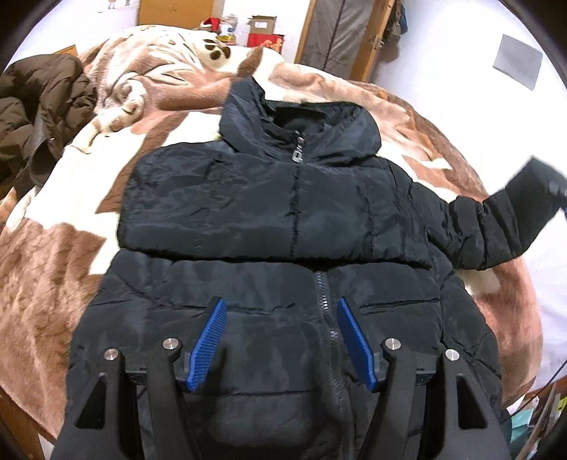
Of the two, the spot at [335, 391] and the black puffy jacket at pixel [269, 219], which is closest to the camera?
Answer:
the spot at [335, 391]
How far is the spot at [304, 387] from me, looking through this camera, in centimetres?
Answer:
15.1 centimetres
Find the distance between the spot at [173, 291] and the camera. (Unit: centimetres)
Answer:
17.9 centimetres
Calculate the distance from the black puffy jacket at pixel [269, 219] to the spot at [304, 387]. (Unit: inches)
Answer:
6.4 inches
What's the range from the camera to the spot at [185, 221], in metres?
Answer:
0.210 metres
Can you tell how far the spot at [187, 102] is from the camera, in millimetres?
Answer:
444 millimetres
